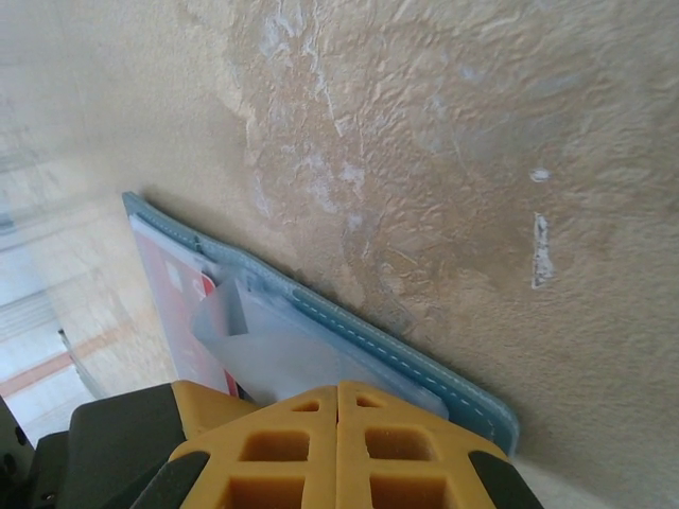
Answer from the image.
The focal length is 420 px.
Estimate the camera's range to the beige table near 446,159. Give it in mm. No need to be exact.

68

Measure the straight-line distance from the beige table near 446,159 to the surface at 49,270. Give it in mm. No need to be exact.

482

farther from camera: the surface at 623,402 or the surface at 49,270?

surface at 49,270

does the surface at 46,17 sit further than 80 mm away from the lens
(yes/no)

Yes.

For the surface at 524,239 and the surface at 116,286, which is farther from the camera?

surface at 116,286

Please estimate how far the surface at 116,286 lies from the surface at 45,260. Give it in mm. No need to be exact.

234

